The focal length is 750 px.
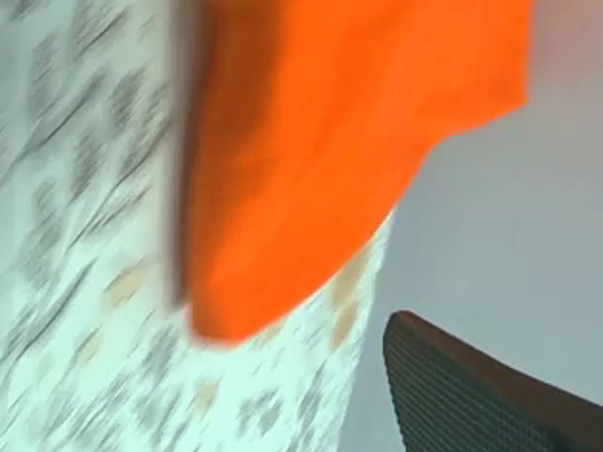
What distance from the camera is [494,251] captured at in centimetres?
39.7

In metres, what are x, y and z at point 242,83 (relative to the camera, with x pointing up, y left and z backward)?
(0.032, 0.014, -0.172)

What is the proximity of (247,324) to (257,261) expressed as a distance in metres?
0.027

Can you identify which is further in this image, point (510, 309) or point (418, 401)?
point (510, 309)

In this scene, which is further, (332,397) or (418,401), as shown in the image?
(332,397)

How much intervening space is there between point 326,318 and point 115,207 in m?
0.193

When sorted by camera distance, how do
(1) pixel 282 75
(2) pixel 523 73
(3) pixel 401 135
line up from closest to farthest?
(1) pixel 282 75 < (3) pixel 401 135 < (2) pixel 523 73

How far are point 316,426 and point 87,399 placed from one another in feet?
0.779

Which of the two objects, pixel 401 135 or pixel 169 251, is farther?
pixel 401 135

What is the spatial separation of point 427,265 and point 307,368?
0.100 meters

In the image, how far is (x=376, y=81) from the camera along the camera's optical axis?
0.236 metres

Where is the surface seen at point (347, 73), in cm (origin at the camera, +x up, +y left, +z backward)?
(4.2, -1.2, -21.4)

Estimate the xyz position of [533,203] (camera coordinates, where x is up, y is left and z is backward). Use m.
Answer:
(0.010, -0.107, -0.374)

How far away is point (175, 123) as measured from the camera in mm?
185

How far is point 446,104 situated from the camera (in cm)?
30.6

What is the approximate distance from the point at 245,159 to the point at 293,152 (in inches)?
0.61

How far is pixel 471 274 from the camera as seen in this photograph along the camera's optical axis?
0.409m

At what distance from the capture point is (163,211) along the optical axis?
0.196 meters

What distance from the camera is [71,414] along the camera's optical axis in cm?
19.5

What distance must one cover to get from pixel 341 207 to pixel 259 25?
0.296ft

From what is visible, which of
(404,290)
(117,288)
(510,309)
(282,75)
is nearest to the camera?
(282,75)

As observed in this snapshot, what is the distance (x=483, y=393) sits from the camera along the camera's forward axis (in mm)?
105

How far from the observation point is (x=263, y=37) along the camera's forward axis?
6.53 inches
